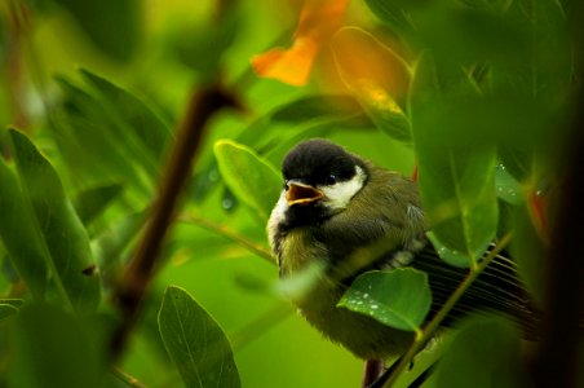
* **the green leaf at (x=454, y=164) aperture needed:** 20 millimeters.
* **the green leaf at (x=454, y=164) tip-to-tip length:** 55 millimeters.
